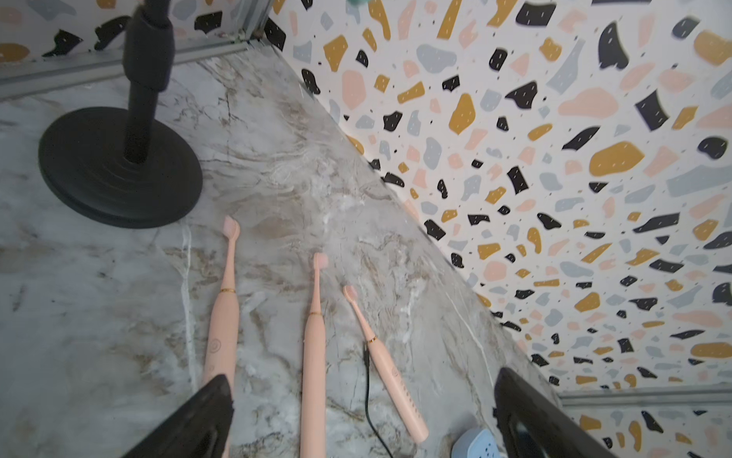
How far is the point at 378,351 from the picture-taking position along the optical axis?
34.0cm

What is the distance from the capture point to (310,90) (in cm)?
53.4

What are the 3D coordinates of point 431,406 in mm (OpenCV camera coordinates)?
(99, 253, 392)

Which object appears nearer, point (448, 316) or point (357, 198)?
point (357, 198)

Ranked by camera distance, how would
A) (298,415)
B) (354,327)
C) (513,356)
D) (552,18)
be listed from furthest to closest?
(513,356) → (552,18) → (354,327) → (298,415)

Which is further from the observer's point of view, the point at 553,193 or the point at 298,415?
the point at 553,193

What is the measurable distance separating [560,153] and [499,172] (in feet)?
0.310

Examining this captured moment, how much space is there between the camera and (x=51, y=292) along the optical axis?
180 mm

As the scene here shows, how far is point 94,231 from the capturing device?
0.688 ft

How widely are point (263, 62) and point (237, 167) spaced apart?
22.1 cm

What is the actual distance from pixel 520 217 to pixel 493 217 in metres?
0.049

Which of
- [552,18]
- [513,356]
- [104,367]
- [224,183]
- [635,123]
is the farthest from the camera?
[513,356]

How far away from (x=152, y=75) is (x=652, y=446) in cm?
111.2

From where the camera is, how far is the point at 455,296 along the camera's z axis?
57.4 centimetres

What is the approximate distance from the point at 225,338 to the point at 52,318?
11.3 cm

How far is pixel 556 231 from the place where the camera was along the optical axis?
0.539m

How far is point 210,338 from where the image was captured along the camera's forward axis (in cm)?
22.3

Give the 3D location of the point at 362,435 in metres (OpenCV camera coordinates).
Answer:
(-0.004, 0.226, 0.298)

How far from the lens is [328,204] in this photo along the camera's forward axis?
41.4 cm

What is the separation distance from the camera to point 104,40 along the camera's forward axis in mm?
312

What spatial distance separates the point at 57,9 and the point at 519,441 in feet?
1.562

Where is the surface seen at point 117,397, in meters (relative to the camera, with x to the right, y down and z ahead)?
(-0.181, 0.115, 0.181)
